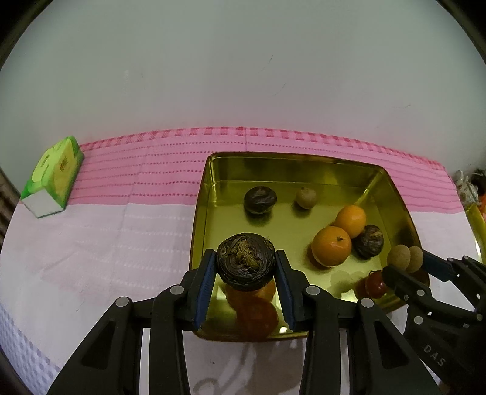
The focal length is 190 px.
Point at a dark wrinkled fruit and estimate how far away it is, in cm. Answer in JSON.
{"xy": [245, 257], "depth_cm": 10.6}
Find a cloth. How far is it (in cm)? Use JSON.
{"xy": [120, 238], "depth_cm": 18.0}
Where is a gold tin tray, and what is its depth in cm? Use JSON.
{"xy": [341, 183], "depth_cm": 23.3}
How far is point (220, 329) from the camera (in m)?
0.138
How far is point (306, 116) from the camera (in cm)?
27.9
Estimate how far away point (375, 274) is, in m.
0.147
